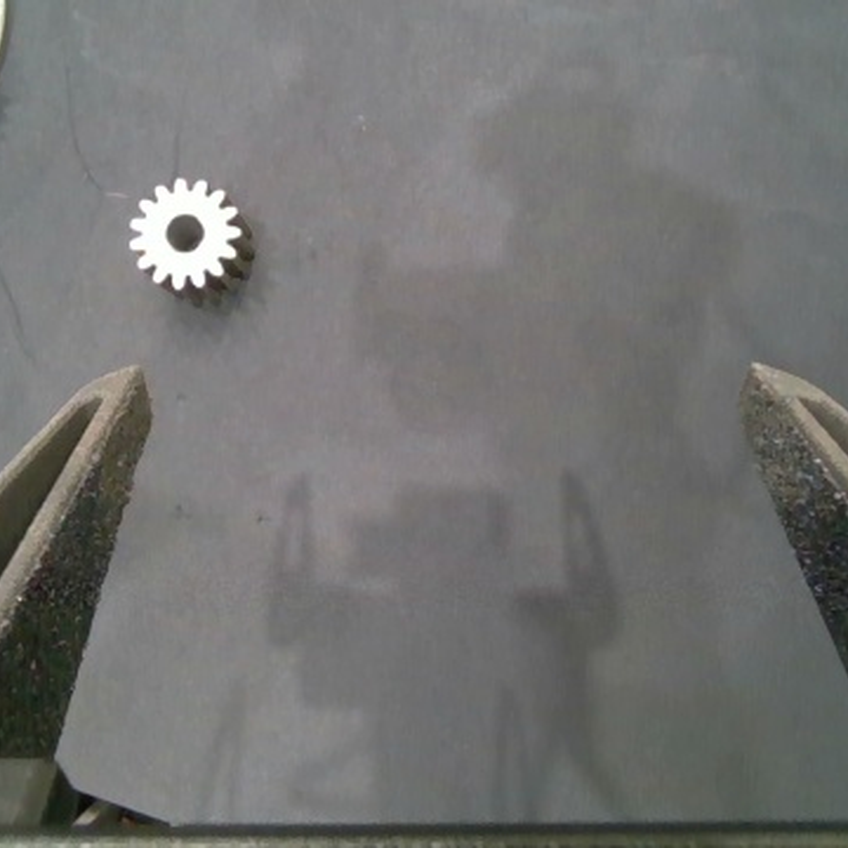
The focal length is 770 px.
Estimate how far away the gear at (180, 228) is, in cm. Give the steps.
Real size ≈ 4.3 cm
Edges: (156, 194), (225, 290)
Apparent size = √((225 − 156)² + (290 − 194)²) = 118 px
Depth = focal length × real size ÷ apparent size = 770 × 4.3 ÷ 118 = 28.1 cm
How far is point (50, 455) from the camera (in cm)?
10.1
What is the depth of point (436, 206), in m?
0.30
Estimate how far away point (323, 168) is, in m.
0.31
